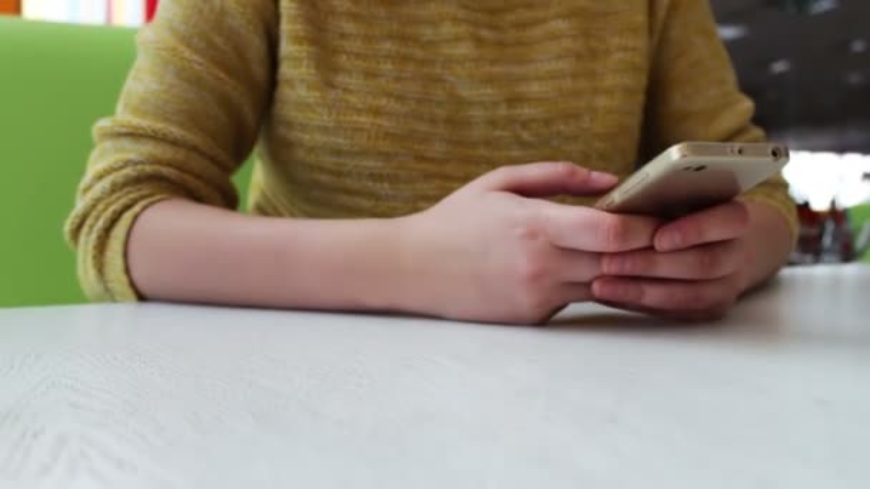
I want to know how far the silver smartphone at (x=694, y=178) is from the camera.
approximately 26.2 inches

